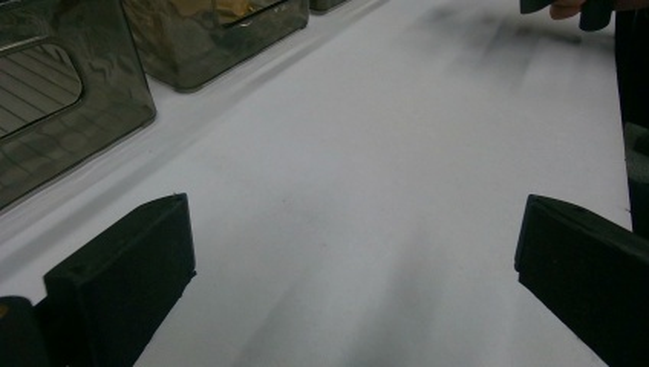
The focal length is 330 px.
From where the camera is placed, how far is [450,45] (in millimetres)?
310

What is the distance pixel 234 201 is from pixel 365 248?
2.69 inches

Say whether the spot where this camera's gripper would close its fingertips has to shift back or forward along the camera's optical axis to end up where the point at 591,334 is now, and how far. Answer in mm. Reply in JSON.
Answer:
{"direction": "back", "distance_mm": 44}

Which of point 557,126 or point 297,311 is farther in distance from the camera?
point 557,126

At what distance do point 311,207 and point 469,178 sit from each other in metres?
0.096

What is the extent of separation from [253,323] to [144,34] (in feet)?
0.585

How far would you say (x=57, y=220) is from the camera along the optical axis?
0.149m

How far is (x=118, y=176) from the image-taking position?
0.169 meters

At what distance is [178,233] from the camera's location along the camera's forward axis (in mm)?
76

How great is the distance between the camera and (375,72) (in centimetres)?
26.3

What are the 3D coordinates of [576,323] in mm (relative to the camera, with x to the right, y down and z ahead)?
(55, 31, 72)

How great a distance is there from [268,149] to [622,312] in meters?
0.164

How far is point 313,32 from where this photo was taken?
0.981 ft

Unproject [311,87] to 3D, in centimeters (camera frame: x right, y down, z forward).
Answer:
(-1.0, -6.9, 24.0)

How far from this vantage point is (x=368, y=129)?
0.705 ft

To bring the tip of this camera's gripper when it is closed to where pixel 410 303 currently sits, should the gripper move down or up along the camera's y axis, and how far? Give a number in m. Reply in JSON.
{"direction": "down", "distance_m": 0.043}

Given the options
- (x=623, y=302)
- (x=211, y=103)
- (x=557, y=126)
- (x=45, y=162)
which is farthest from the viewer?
(x=557, y=126)

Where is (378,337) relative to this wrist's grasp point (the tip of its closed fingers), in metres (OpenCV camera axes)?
(0.012, 0.053, 0.016)

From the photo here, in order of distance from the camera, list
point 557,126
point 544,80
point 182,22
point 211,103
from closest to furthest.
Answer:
1. point 182,22
2. point 211,103
3. point 557,126
4. point 544,80

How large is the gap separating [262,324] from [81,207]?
4.08 inches

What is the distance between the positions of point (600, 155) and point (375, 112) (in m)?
0.154

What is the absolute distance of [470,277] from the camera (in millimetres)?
151

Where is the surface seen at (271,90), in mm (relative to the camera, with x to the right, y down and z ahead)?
(-37, -65, 232)

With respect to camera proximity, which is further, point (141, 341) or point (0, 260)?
point (0, 260)

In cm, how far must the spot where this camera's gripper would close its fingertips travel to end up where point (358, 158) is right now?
8.6

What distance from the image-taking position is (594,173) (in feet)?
0.684

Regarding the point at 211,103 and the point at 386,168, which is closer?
the point at 386,168
